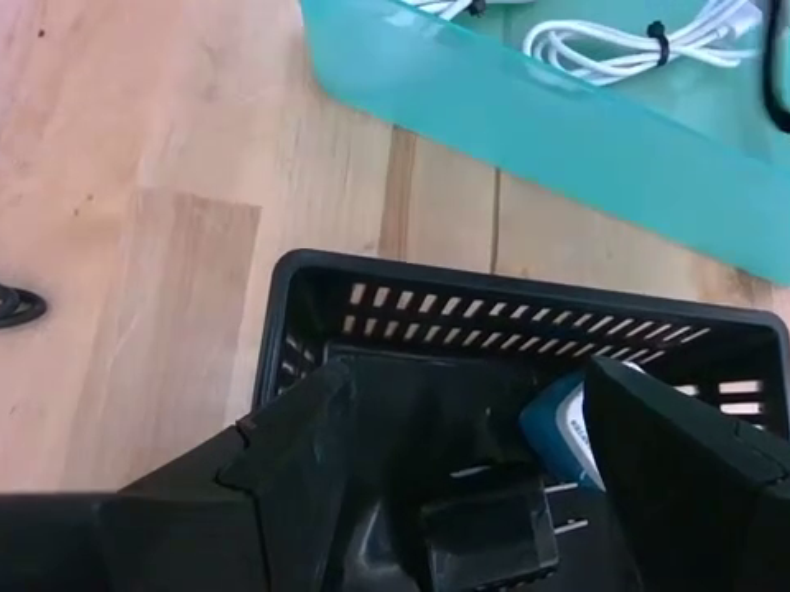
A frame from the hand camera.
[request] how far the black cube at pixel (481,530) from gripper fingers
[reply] 0.063 m
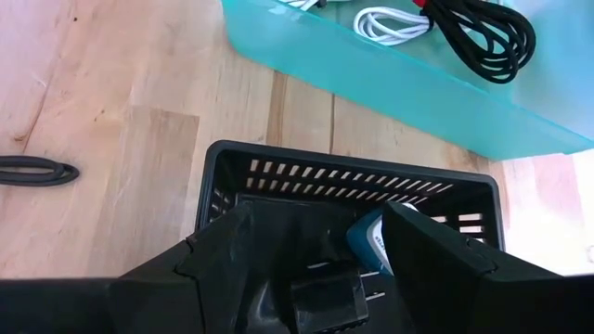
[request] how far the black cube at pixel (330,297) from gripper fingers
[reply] 0.063 m
